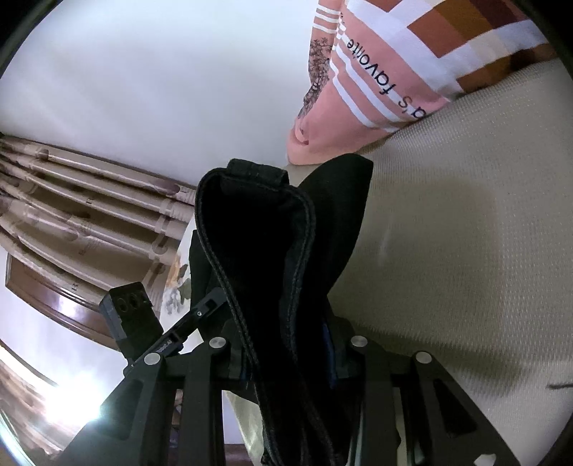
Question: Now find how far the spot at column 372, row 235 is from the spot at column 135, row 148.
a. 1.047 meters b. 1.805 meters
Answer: a. 1.047 meters

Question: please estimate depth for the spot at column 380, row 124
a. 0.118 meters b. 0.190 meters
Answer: b. 0.190 meters

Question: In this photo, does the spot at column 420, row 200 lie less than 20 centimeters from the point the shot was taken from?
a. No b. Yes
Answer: b. Yes

